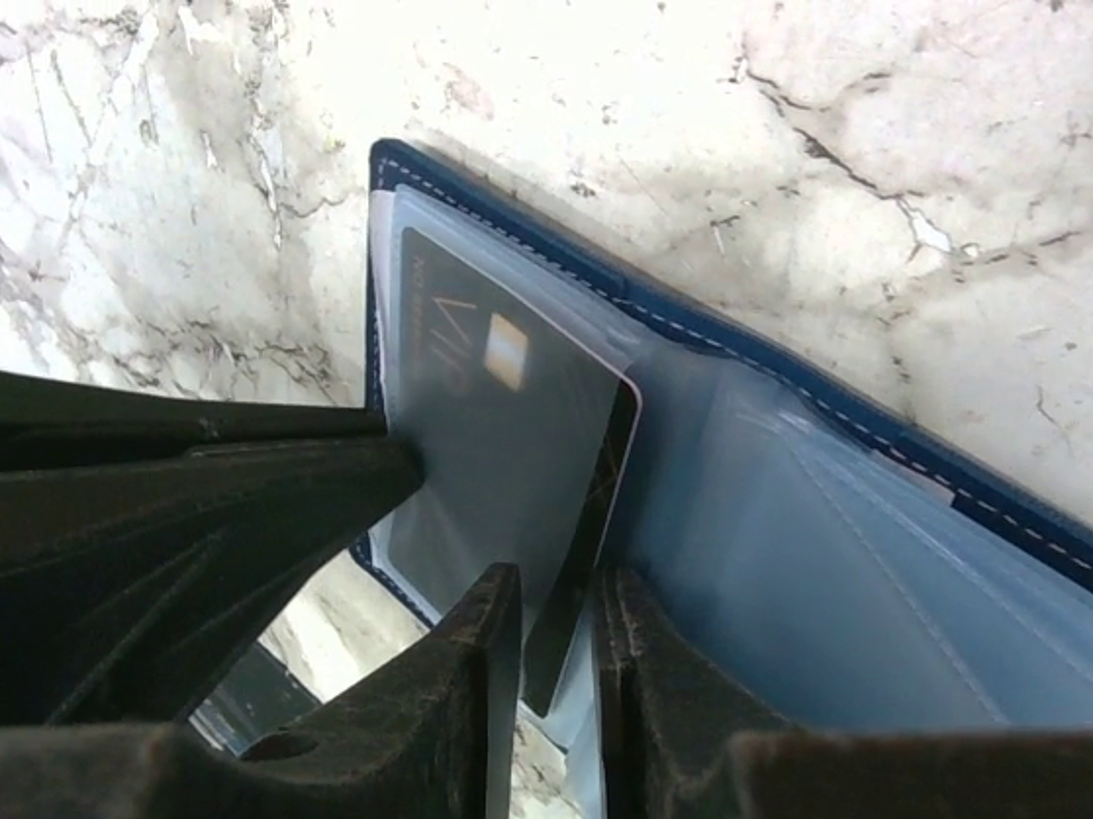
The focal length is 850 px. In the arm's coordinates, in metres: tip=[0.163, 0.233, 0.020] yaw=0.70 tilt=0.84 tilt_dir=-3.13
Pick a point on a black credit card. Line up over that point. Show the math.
Black credit card: pixel (520, 406)
Spot straight below the gripper: (575, 571)
Error right in the picture: about -0.012 m
Error up in the picture: about 0.030 m
Picture right, in the arm's axes = (cos(yaw), sin(yaw)) = (cos(0.70), sin(0.70)) = (0.765, 0.644)
Picture up, in the arm's axes = (-sin(yaw), cos(yaw)) = (-0.644, 0.765)
Move = error right * picture right + error up * picture up = -0.012 * (0.765, 0.644) + 0.030 * (-0.644, 0.765) = (-0.029, 0.015) m
Target = tip + move = (0.163, 0.233) + (-0.029, 0.015) = (0.134, 0.248) m
Distance to move = sqrt((-0.029)^2 + 0.015^2) = 0.033 m
Lined up before moving (within 0.02 m)? 0.033 >= 0.02, so no
